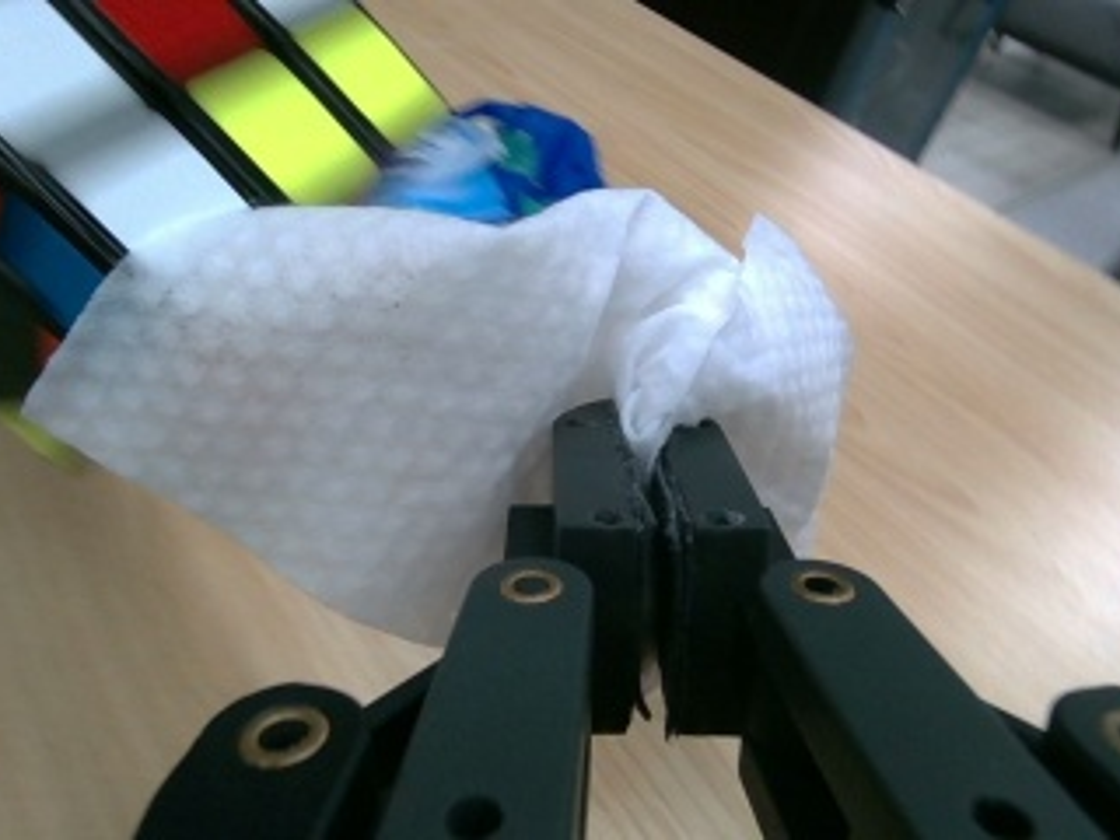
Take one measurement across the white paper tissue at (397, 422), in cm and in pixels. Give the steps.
Physical span ~ 11.3 cm
Endpoints: (69, 440), (838, 399)
Apparent span = sqrt((838 - 69)**2 + (440 - 399)**2) = 770 px
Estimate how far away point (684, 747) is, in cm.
18.8
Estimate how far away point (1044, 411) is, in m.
0.32
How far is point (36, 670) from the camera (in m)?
0.17
